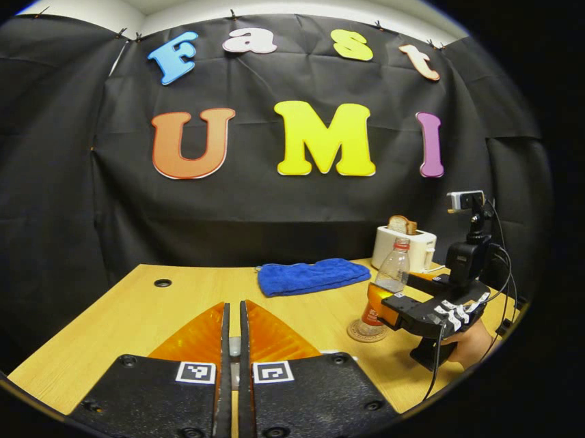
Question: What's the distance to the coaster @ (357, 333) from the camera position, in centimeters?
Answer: about 37.5 cm

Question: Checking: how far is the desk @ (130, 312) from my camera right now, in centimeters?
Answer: about 34.5 cm

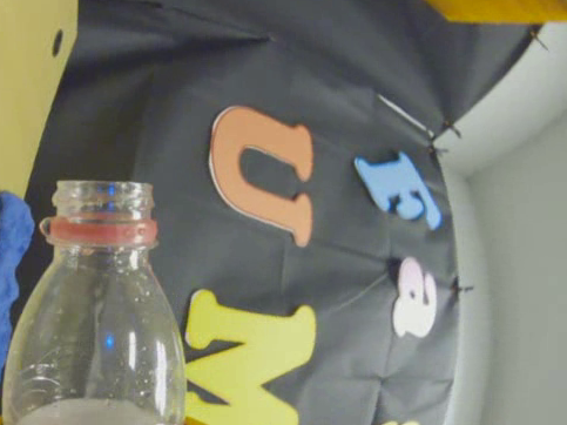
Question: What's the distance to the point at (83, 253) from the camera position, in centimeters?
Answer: about 9.8 cm

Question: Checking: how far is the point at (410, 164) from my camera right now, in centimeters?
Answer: about 142.2 cm

